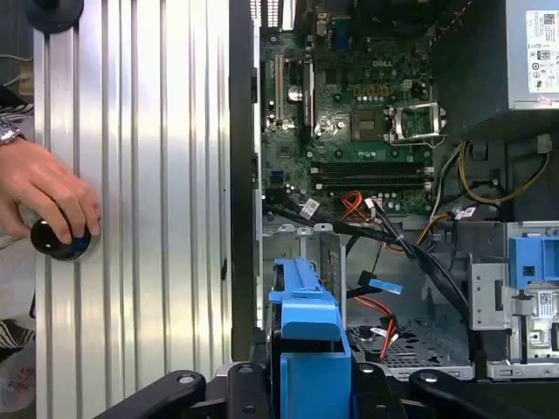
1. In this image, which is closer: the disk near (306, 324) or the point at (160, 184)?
the disk near (306, 324)
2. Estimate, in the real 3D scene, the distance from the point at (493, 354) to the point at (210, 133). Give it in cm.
41.4cm
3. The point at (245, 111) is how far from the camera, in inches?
11.7in
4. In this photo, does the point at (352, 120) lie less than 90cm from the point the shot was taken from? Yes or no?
yes
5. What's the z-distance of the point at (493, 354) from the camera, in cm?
33.1cm
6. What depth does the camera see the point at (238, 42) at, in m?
0.298m
